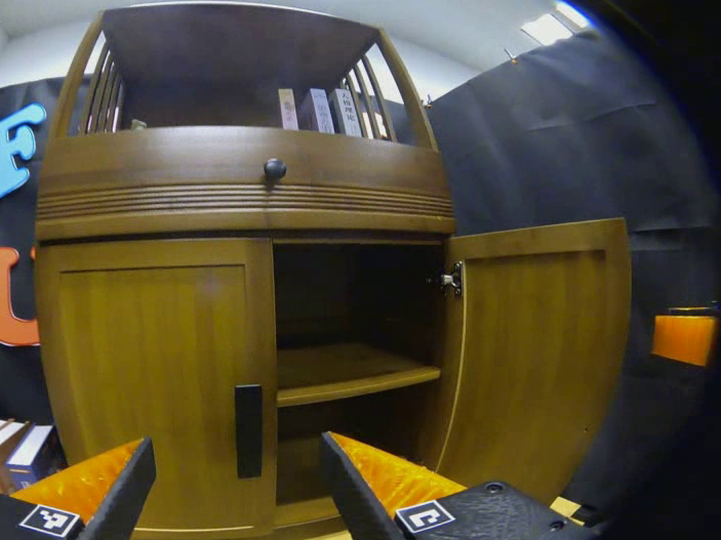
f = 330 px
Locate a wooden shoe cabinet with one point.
(245, 201)

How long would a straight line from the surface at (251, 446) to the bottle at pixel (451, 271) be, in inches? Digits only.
no bottle visible

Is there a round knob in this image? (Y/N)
Y

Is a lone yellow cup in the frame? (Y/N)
N

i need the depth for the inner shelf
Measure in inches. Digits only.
17.8

